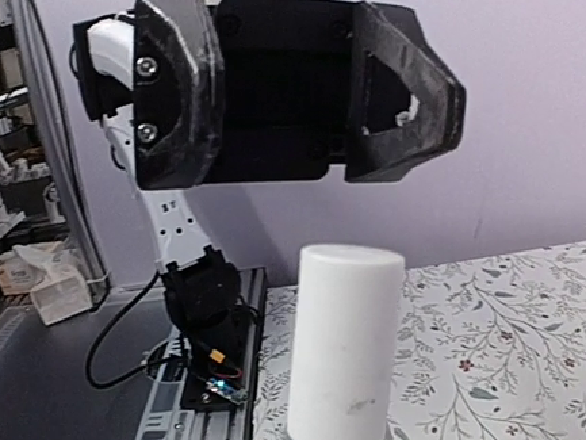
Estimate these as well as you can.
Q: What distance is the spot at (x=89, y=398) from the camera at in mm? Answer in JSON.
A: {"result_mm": 537}
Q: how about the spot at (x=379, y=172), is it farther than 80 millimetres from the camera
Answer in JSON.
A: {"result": true}
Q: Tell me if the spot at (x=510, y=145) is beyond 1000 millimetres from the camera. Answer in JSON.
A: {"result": false}
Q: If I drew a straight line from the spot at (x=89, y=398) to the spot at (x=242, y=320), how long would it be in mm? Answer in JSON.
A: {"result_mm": 240}
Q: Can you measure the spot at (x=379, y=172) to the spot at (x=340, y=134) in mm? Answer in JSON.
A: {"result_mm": 29}
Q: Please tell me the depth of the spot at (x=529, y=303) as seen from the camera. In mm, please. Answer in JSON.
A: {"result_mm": 564}
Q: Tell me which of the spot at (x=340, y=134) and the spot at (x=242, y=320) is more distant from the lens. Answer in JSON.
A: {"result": "spot at (x=242, y=320)"}
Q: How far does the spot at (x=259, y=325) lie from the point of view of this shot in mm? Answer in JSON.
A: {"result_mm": 631}
